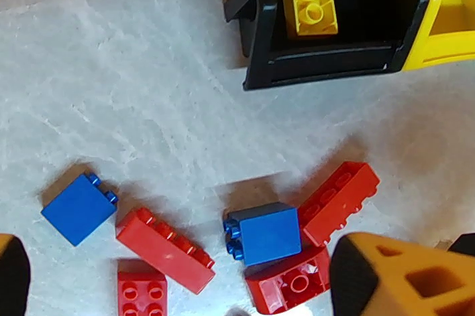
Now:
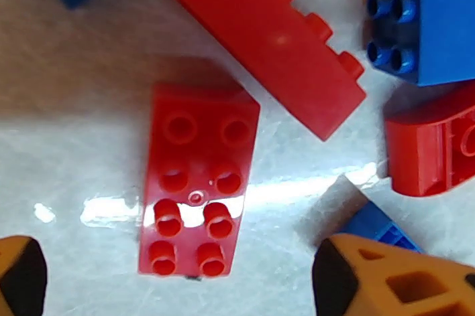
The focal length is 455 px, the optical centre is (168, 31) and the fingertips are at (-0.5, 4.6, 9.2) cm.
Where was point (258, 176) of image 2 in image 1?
[177, 311]
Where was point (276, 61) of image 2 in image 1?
[167, 265]
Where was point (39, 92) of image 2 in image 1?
[62, 279]
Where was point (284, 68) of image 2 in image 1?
[172, 267]
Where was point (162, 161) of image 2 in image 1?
[124, 307]
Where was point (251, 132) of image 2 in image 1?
[164, 292]
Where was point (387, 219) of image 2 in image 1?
out of view
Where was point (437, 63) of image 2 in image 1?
[255, 255]
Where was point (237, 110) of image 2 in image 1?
[156, 283]
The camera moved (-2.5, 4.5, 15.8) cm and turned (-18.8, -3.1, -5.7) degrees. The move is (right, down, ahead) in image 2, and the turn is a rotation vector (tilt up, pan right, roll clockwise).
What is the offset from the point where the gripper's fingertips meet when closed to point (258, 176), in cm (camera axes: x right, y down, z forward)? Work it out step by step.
Match in image 1: (177, 311)
Lens distortion: too large to triangulate
Depth ~ 15.4 cm
Right of the camera ~ 3.2 cm
Down from the camera ~ 5.2 cm
Offset = (right, down, depth) - fingertips = (3.2, 5.2, 15.4) - (-0.5, 4.6, 9.2) = (3.7, 0.6, 6.2) cm
Between the fingers? no
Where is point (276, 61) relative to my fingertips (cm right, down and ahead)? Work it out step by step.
Match in image 1: (167, 265)
Lens distortion: too large to triangulate
Depth ~ 11.7 cm
Right of the camera = (x - centre x) * depth / focal length = (276 - 168) * 11.7 / 455 = 2.8 cm
Down from the camera = (y - centre y) * depth / focal length = (61 - 31) * 11.7 / 455 = 0.8 cm
Offset = (right, down, depth) - fingertips = (2.8, 0.8, 11.7) - (-0.5, 4.6, 9.2) = (3.3, -3.8, 2.5) cm
Between the fingers? no
